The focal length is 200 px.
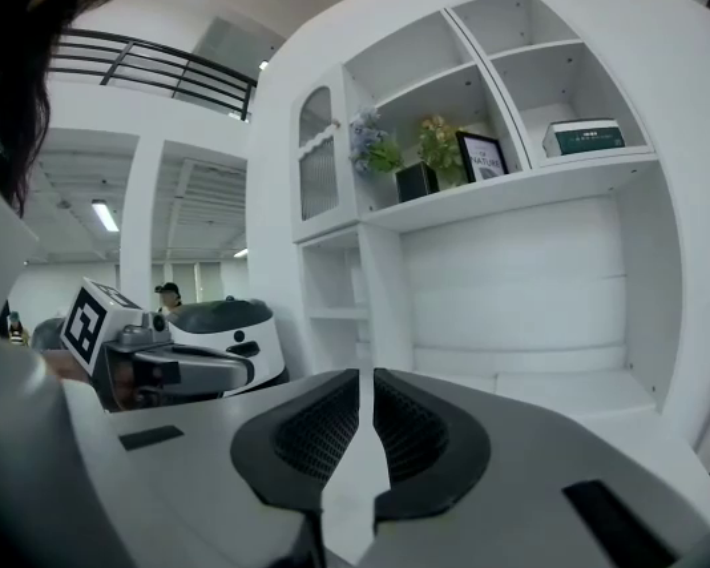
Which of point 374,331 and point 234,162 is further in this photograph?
point 234,162

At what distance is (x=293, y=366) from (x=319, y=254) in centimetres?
86.0

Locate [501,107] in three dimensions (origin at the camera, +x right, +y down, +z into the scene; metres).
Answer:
(0.298, -0.363, 0.258)

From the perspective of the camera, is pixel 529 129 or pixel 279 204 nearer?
pixel 529 129

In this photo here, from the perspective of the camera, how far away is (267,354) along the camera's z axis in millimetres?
950

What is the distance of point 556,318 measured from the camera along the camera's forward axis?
413 mm

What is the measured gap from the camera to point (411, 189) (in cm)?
47.5

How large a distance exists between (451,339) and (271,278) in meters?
1.16

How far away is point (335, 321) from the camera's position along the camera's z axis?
78.8cm

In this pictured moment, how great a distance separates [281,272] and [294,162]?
728 millimetres

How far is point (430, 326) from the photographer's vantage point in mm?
675

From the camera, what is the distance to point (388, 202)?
2.047ft

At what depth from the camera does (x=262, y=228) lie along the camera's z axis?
1390 mm

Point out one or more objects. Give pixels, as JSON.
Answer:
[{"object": "pack", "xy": [585, 136]}]

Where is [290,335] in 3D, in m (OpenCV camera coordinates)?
(-0.409, 0.330, 1.246)

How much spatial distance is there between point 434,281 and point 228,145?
210.2cm

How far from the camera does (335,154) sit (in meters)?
0.53

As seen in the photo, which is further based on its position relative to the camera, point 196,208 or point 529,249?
point 196,208
